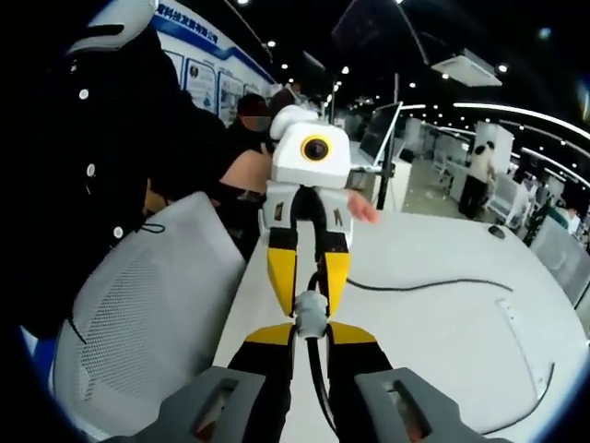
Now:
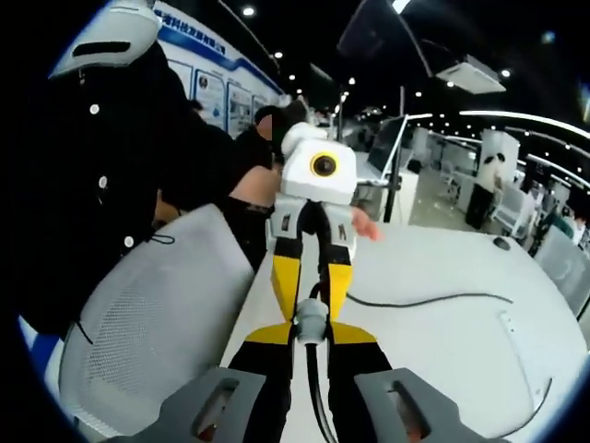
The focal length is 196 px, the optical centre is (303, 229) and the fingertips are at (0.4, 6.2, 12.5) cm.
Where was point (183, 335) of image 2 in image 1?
[177, 329]
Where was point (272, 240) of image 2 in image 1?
[266, 231]
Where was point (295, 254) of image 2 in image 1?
[290, 245]
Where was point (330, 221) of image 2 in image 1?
[325, 206]
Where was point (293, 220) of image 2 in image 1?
[286, 208]
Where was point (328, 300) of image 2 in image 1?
[327, 292]
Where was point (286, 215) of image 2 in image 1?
[278, 203]
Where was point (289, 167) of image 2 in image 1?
[280, 152]
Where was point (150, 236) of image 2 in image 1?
[140, 226]
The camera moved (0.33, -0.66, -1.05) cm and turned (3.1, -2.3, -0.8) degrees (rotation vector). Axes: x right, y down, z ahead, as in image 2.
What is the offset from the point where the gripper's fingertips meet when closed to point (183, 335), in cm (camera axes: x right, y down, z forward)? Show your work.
Same point in image 1: (177, 329)
Lens distortion: too large to triangulate
Depth by eye ≈ 22.8 cm
Right of the camera ≈ -18.4 cm
Down from the camera ≈ 16.2 cm
From the fingertips = (right, down, depth) − fingertips = (-18.4, 16.2, 22.8) − (0.4, 6.2, 12.5) = (-18.8, 10.0, 10.3) cm
Would the fingertips close on that exact spot? no
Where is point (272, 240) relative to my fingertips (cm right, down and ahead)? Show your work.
Same point in image 1: (266, 231)
Lens distortion: small
Corrected for the turn = (266, 231) rotated by (-3.1, 2.3, 0.8) degrees = (274, 241)
Shift in x = 274 − 272 = 2 px, too small to triangulate
Depth by eye ≈ 16.9 cm
Right of the camera = (x − centre x) × depth / focal length = (272 − 303) × 16.9 / 196 = -2.7 cm
Down from the camera = (y − centre y) × depth / focal length = (240 − 229) × 16.9 / 196 = 0.9 cm
From the fingertips = (right, down, depth) − fingertips = (-2.7, 0.9, 16.9) − (0.4, 6.2, 12.5) = (-3.1, -5.3, 4.4) cm
Would the fingertips close on that exact spot? no
